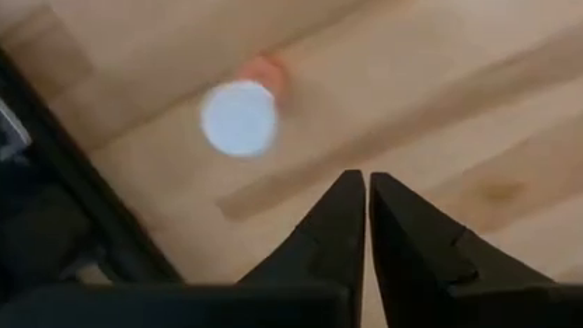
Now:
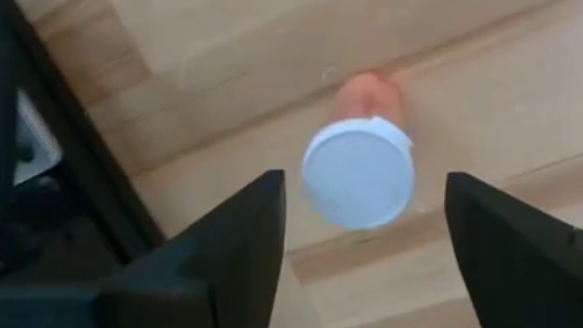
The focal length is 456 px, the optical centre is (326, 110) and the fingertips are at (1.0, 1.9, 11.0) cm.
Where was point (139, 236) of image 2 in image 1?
[99, 197]
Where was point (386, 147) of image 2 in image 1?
[254, 97]
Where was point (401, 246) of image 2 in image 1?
[302, 184]
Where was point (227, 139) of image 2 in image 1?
[159, 116]
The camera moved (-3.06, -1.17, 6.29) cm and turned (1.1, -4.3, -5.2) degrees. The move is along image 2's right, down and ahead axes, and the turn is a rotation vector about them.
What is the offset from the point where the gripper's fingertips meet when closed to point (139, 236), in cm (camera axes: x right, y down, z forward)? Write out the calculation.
Same point in image 1: (99, 197)
Lens distortion: small
With the camera's turn undone = (99, 197) rotated by (-1.1, 4.3, 5.2) degrees = (133, 184)
Shift in y = 184 - 236 = -52 px
Pixels from centre = 184 - 110 = 74 px
Depth = (focal length * move down - pixels from centre * move ahead) / shift = (456 * (-1.17) - 74 * 6.29) / (-52) = (-533.52 - 465.46) / (-52) = -998.98 / (-52) = 19.2 cm
Right of the camera = (x - centre x) * depth / focal length = (139 - 326) * 19.2 / 456 = -7.9 cm
Down from the camera = (y - centre y) * depth / focal length = (236 - 110) * 19.2 / 456 = 5.3 cm
From the fingertips = (right, down, depth) - fingertips = (-7.9, 5.3, 19.2) - (1.0, 1.9, 11.0) = (-8.9, 3.4, 8.2) cm
Between the fingers? no
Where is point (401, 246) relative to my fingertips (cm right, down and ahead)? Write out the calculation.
Same point in image 1: (302, 184)
Lens distortion: small
With the camera's turn undone = (302, 184) rotated by (-1.1, 4.3, 5.2) degrees = (329, 192)
Shift in x = 329 - 401 = -72 px
Pixels from centre = 329 - 326 = 3 px
Depth = (focal length * move right - pixels from centre * move ahead) / shift = (456 * (-3.06) - 3 * 6.29) / (-72) = (-1395.36 - 18.87) / (-72) = -1414.23 / (-72) = 19.6 cm
Right of the camera = (x - centre x) * depth / focal length = (401 - 326) * 19.6 / 456 = 3.2 cm
Down from the camera = (y - centre y) * depth / focal length = (246 - 110) * 19.6 / 456 = 5.8 cm
From the fingertips = (right, down, depth) - fingertips = (3.2, 5.8, 19.6) - (1.0, 1.9, 11.0) = (2.2, 3.9, 8.6) cm
Between the fingers? no
